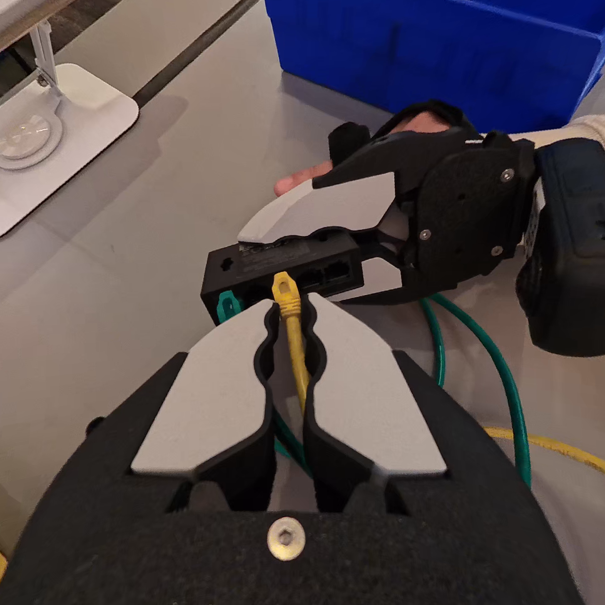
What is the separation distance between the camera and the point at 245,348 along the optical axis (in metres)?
0.09

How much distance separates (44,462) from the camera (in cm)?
22.2

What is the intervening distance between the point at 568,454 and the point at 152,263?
343 mm

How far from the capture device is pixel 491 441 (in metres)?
0.07

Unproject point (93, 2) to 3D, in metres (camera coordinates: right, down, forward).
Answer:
(-1.099, -1.559, 1.695)

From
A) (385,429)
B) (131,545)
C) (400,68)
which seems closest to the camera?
(131,545)

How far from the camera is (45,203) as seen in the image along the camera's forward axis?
1.055 feet

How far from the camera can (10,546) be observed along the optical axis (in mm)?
201

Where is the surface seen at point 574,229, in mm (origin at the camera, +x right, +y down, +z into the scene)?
(89, -24, 108)

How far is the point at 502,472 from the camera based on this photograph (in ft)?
0.20

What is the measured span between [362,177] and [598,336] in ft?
0.37

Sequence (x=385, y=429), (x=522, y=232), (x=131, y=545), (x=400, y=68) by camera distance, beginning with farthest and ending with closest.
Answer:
1. (x=400, y=68)
2. (x=522, y=232)
3. (x=385, y=429)
4. (x=131, y=545)

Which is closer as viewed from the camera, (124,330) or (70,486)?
(70,486)

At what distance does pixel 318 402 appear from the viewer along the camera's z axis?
0.08m

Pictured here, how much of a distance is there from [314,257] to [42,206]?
1.079ft

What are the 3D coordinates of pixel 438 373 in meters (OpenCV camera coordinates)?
(0.099, 0.053, 0.227)

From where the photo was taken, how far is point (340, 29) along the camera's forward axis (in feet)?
0.95

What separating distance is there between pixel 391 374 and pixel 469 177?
0.390 feet

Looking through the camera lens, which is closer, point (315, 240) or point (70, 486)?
point (70, 486)

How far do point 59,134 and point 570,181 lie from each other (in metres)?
0.46

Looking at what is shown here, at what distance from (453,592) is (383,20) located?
1.135ft

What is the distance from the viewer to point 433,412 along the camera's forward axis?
0.244ft
